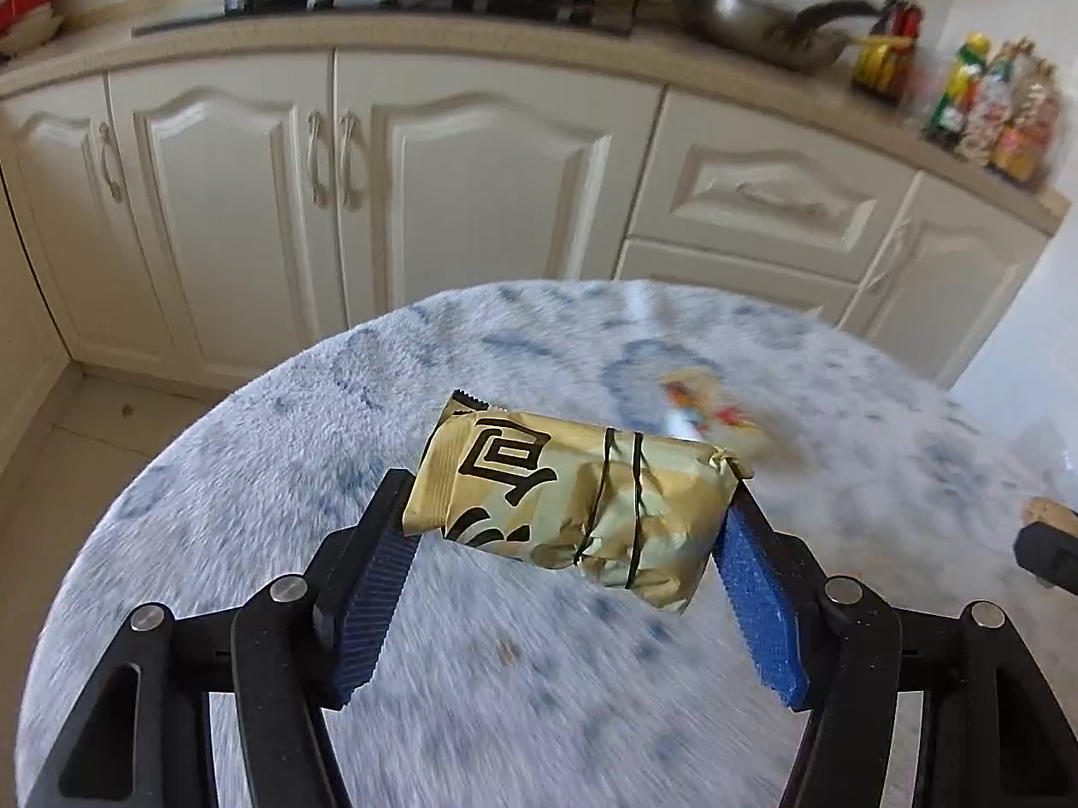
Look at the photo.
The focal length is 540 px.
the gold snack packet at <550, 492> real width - 3.2 cm
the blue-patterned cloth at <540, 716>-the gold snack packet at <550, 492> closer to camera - the gold snack packet
